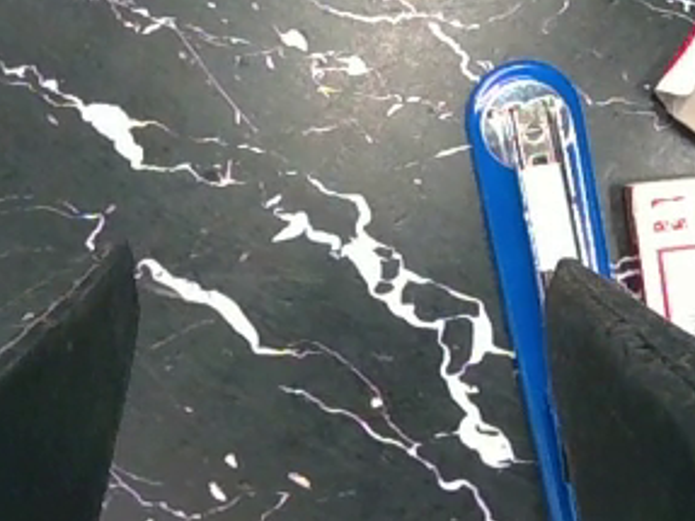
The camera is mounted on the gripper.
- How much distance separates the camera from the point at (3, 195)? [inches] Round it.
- It's roughly 13 inches from the lens.
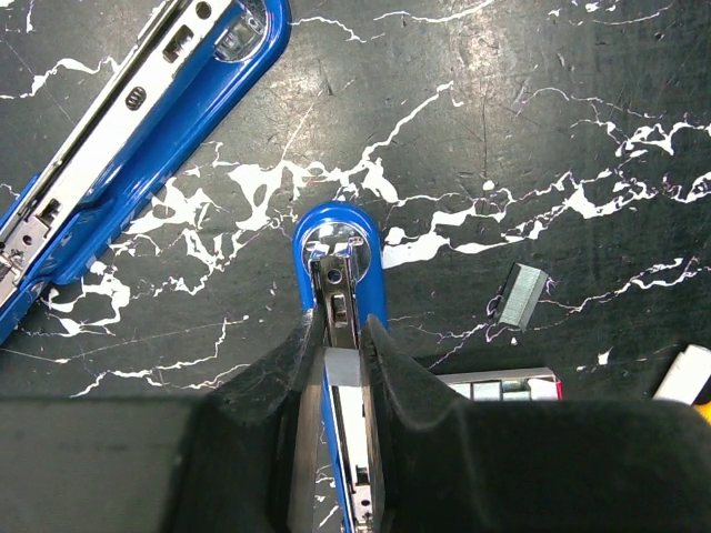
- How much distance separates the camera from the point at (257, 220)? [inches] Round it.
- It's roughly 7 inches from the lens.
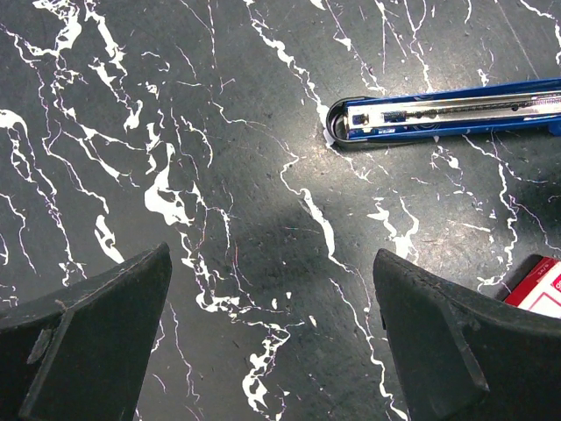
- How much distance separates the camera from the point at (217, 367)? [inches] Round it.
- It's roughly 10 inches from the lens.
